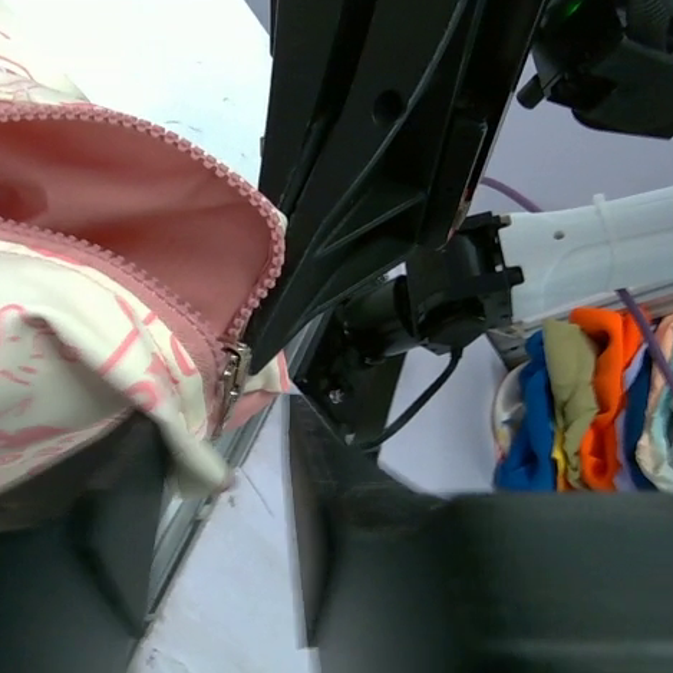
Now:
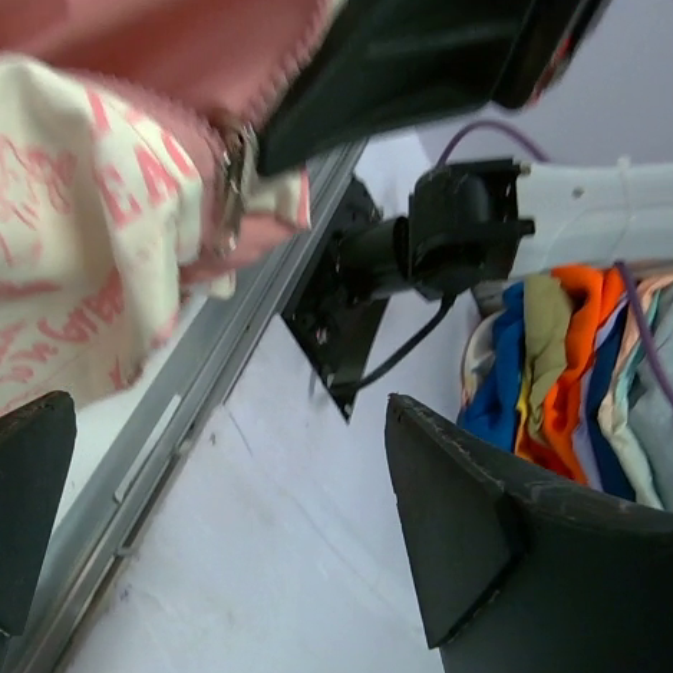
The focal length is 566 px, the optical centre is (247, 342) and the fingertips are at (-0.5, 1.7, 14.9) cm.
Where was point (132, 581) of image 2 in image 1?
[158, 646]
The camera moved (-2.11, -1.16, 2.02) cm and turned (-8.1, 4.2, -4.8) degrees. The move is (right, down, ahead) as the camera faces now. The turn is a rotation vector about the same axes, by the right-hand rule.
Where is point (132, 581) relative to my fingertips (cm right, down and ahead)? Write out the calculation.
In image 1: (158, 646)
Lens distortion: small
Without the rotation = (158, 646) rotated by (8.1, -4.2, 4.8) degrees = (101, 544)
Shift in y = 544 - 581 = -37 px
Pixels from centre = 544 - 342 = 202 px
Depth = (focal length × move down - pixels from centre × move ahead) / shift = (566 × (-1.16) - 202 × 2.02) / (-37) = (-656.56 - 408.04) / (-37) = -1064.6 / (-37) = 28.8 cm
Right of the camera = (x - centre x) × depth / focal length = (132 - 247) × 28.8 / 566 = -5.9 cm
Down from the camera = (y - centre y) × depth / focal length = (581 - 342) × 28.8 / 566 = 12.2 cm
Offset = (right, down, depth) - fingertips = (-5.9, 12.2, 28.8) - (-0.5, 1.7, 14.9) = (-5.4, 10.5, 13.9) cm
Would the fingertips close on that exact spot? no
